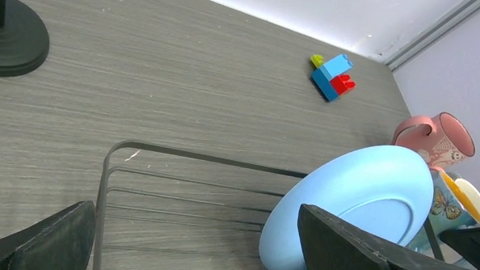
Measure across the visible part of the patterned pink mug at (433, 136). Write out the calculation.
Physical span: about 11.3 cm
Edges: (407, 120), (469, 157)
Span in the image = sqrt((469 - 407)^2 + (157 - 120)^2) = 72 px
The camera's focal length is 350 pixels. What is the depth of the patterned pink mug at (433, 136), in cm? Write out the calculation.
Distance = focal length * physical span / span in the image = 350 * 11.3 / 72 = 54.9 cm
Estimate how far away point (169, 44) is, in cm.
51.6
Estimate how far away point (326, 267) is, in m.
0.118
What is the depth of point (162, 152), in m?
0.426
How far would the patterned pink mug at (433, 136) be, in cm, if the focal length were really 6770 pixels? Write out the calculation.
Distance = focal length * physical span / span in the image = 6770 * 11.3 / 72 = 1062.5 cm
